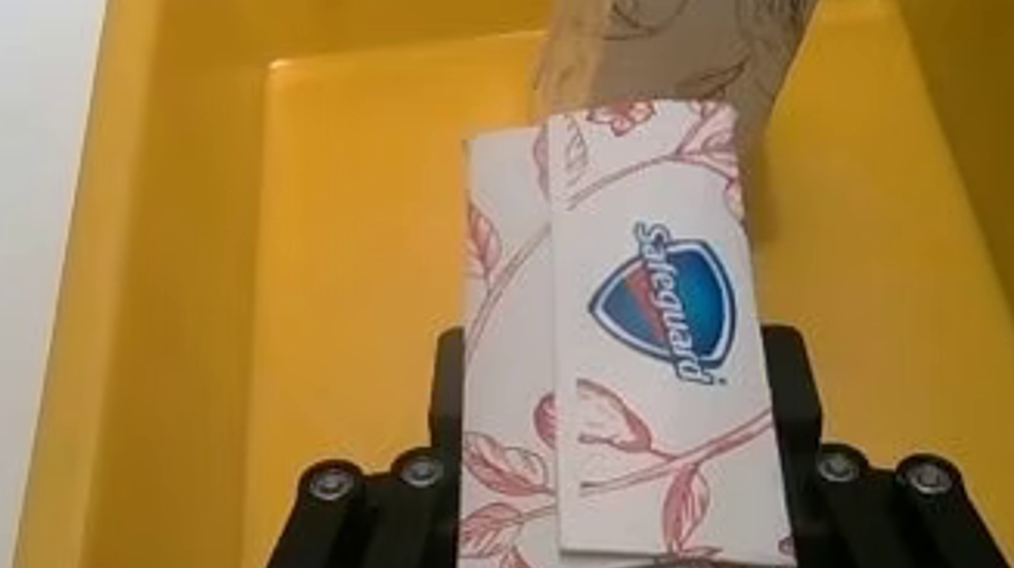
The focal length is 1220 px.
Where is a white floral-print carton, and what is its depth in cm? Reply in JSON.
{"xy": [618, 504], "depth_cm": 13.5}
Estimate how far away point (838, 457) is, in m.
0.149
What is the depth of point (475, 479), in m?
0.142
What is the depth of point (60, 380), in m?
0.182
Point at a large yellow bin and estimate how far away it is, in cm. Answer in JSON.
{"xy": [1012, 262], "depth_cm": 24.8}
